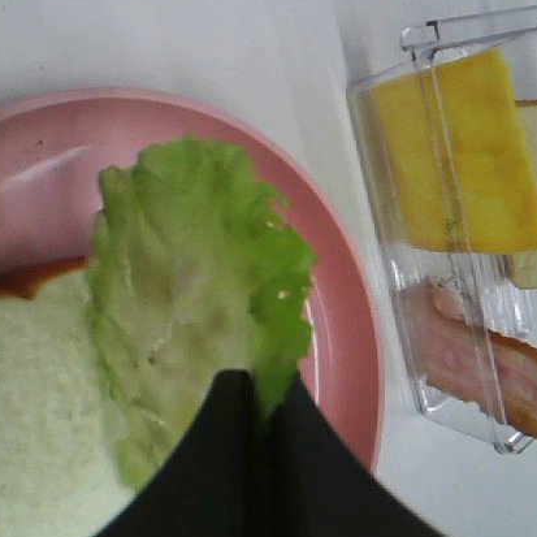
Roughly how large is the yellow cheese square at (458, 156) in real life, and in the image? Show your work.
Physical size ~ 7.9 cm
Edges: (436, 68), (482, 251)
Apparent size = sqrt((482 - 436)**2 + (251 - 68)**2) = 189 px
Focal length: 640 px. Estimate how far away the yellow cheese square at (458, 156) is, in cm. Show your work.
Distance from the camera = focal length * physical size / apparent size = 640 * 7.9 / 189 = 26.8 cm
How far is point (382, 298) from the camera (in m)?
0.323
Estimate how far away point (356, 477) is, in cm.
8.1
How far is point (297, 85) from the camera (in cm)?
28.9
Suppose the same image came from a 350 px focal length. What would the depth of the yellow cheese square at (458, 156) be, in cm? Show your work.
Distance from the camera = focal length * physical size / apparent size = 350 * 7.9 / 189 = 14.6 cm
